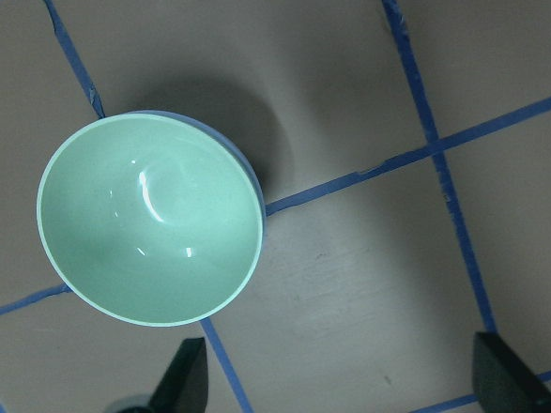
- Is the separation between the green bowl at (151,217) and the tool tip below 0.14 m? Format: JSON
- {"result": false}
